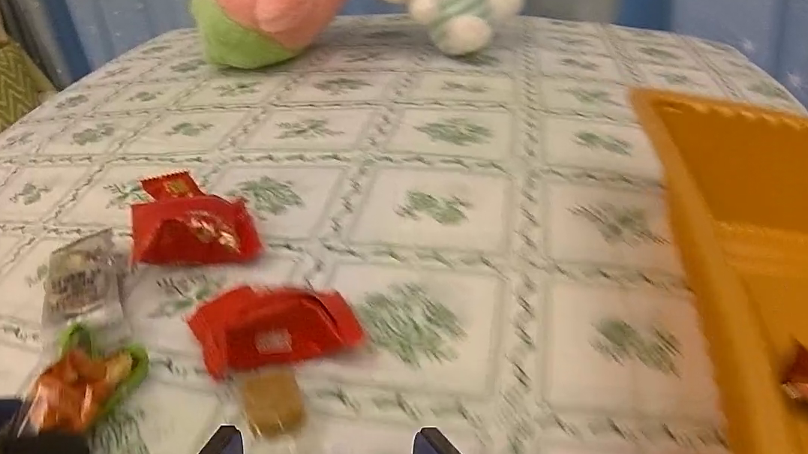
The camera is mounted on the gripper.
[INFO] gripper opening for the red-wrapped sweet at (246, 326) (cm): 2.9
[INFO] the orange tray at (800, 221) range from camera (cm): 23.1
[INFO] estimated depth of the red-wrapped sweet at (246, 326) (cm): 21.0
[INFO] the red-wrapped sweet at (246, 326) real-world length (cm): 6.2
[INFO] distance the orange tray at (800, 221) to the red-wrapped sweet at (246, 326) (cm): 30.4
